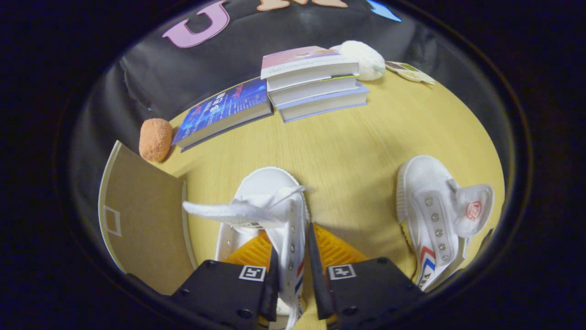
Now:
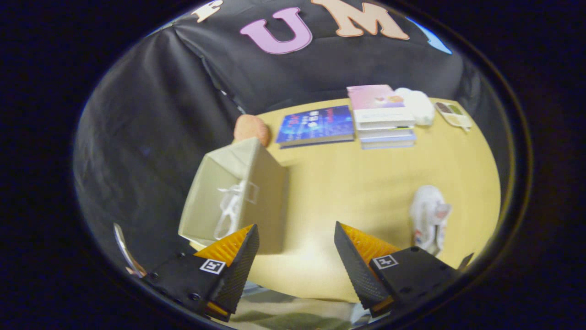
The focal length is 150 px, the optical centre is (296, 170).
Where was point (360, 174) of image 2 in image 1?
[285, 161]
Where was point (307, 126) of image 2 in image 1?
[208, 112]
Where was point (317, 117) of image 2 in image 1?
[222, 98]
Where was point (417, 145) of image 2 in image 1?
[373, 102]
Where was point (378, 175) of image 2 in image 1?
[320, 157]
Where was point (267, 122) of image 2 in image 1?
[177, 123]
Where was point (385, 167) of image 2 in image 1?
[330, 141]
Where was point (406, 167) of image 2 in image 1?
[367, 133]
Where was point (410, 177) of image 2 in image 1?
[379, 149]
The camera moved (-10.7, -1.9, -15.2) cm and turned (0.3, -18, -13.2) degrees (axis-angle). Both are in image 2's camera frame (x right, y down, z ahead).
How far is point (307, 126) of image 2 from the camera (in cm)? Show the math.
Same point in image 1: (208, 112)
Lens distortion: too large to triangulate
Depth ≈ 48.7 cm
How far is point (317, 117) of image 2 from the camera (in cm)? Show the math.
Same point in image 1: (222, 98)
Lens distortion: too large to triangulate
Depth ≈ 50.0 cm
